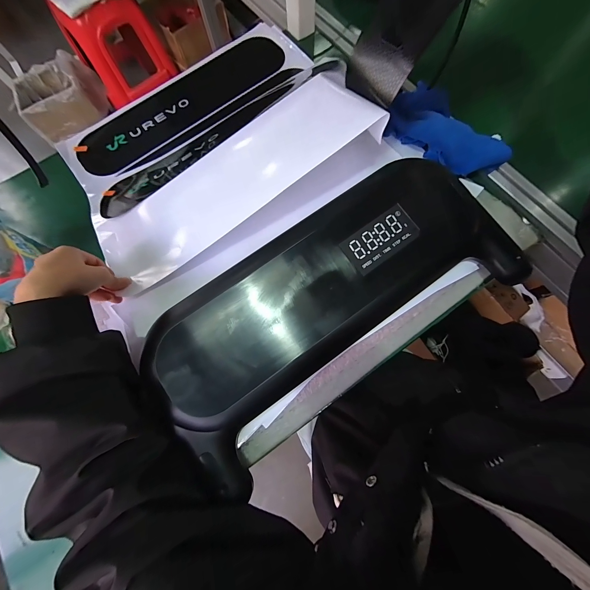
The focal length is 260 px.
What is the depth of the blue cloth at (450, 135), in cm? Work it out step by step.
Edge pixels: (395, 97), (509, 161)
Real size ≈ 19.4 cm
Size in the image = √((509 − 395)² + (161 − 97)²) = 131 px
Depth = focal length × real size / size in the image = 260 × 19.4 / 131 = 38.5 cm
